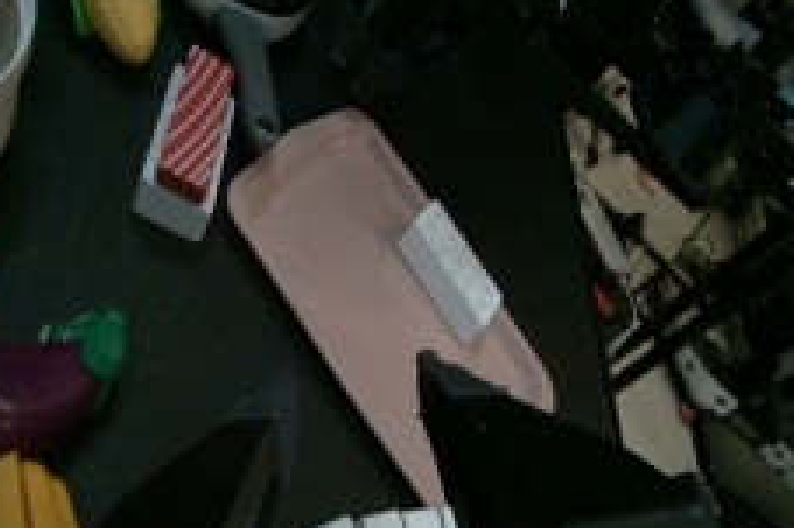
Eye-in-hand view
The red-striped card located at (x=194, y=134): how long? Measure in inches. A rough figure will do. Digits only.
Answer: 3
For a 1 in opening, is the small white block located at (x=452, y=277) narrow enough? (Y/N)
Answer: N.
Width of the red-striped card located at (x=194, y=134) greater than 2 in? (Y/N)
Answer: N.
Let me know the depth of the small white block located at (x=452, y=277). Measure in inches. A rough figure will do. Digits only.
Answer: 14
